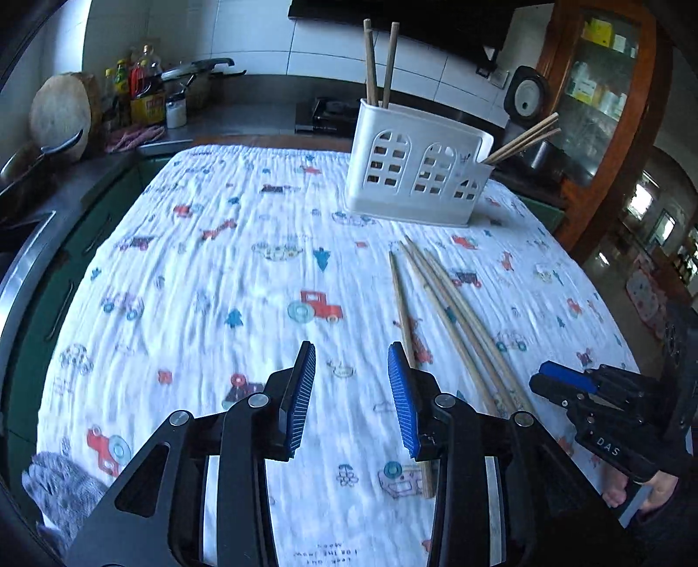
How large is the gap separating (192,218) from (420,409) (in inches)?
12.81

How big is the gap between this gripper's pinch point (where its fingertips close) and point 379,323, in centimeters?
10.4

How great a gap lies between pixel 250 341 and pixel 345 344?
75 millimetres

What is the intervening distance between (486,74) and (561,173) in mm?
591

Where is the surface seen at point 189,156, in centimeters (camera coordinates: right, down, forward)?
(-31.0, -23.8, 40.3)

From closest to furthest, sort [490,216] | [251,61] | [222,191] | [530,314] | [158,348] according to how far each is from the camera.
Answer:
[158,348], [530,314], [222,191], [490,216], [251,61]

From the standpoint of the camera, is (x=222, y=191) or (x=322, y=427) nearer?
(x=322, y=427)

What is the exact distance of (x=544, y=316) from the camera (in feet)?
0.917

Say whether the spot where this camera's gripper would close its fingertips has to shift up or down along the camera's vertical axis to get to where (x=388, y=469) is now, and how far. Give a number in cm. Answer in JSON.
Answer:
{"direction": "down", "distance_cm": 9.1}

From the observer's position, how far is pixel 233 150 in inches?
17.40

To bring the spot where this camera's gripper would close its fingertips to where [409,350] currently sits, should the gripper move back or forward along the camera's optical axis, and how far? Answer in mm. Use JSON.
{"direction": "forward", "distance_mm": 83}

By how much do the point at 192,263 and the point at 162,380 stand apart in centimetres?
12.4

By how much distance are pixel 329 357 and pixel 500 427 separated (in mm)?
149

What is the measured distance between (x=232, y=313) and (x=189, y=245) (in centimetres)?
10.8

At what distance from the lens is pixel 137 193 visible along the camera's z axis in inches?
21.01

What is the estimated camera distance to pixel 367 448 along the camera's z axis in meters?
0.156

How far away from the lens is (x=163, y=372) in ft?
0.517

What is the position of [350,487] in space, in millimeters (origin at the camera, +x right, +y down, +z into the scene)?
(-1, 131, 135)

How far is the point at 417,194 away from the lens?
33.1 cm

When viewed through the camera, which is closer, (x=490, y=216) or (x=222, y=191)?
(x=222, y=191)

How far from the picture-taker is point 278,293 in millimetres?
232

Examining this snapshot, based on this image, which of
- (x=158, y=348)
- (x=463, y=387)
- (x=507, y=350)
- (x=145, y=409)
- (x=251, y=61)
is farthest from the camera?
(x=251, y=61)

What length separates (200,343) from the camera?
183mm

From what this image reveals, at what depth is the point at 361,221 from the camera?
1.110ft

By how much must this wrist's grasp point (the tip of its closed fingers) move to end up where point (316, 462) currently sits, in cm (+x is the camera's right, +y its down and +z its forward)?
(-2.2, 8.1, 1.3)

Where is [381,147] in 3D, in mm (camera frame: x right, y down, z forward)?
(34, -157, 285)

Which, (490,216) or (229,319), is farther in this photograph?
(490,216)
